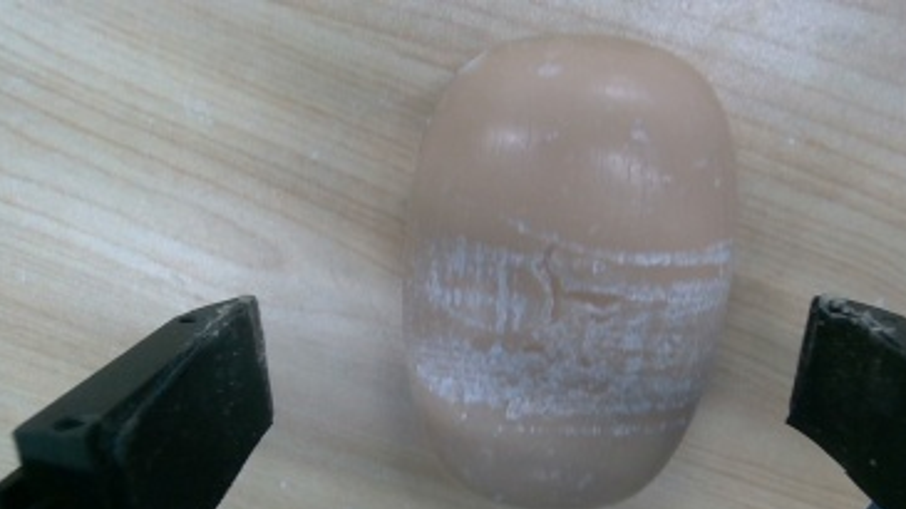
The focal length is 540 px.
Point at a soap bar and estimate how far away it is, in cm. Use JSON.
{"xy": [569, 266], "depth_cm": 7.4}
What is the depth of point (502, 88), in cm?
7.5
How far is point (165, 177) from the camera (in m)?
0.111
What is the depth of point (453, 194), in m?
0.074
